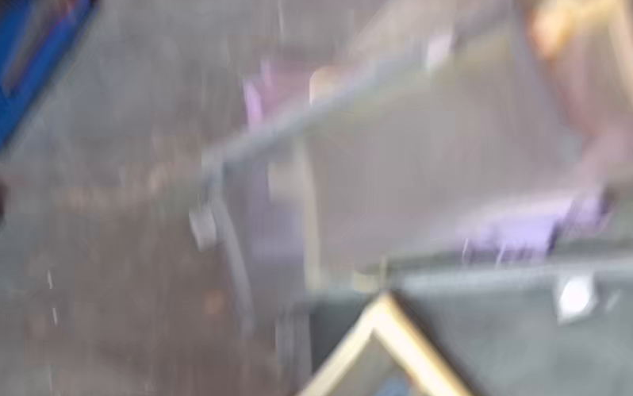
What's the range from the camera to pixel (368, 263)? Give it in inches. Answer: Around 12.7 inches.
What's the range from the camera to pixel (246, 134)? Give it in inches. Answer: Around 15.2 inches.
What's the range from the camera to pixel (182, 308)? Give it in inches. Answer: Around 16.5 inches.
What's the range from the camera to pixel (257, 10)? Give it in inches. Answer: Around 18.6 inches.
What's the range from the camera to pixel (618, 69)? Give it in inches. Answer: Around 11.2 inches.
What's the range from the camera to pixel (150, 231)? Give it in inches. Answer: Around 18.0 inches.
